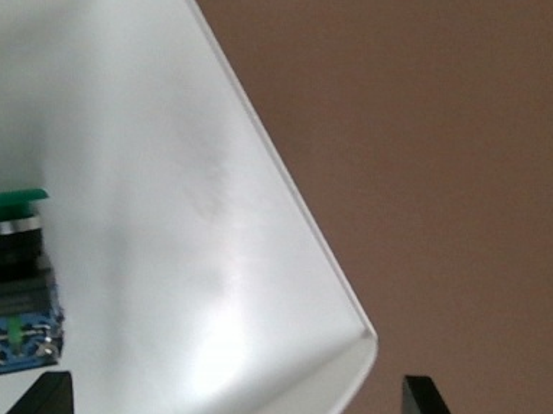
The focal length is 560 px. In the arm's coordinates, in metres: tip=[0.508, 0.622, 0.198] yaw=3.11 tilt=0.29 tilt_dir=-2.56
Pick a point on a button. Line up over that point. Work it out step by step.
Button: pixel (10, 277)
Spot straight below the gripper: (194, 311)
Error right in the image ≈ -0.084 m
Error up in the image ≈ 0.024 m
Image right, in the arm's axes = (cos(yaw), sin(yaw)) = (cos(3.11), sin(3.11)) = (-1.000, 0.032)
Image up, in the arm's axes = (-sin(yaw), cos(yaw)) = (-0.032, -1.000)
Move = error right * image right + error up * image up = -0.084 * (-1.000, 0.032) + 0.024 * (-0.032, -1.000) = (0.083, -0.027) m
Goal = tip + move = (0.508, 0.622) + (0.083, -0.027) = (0.591, 0.595) m
Distance to move = sqrt(0.083^2 + (-0.027)^2) = 0.087 m
Lined up before the move (within 0.02 m)? 0.087 >= 0.02, so no
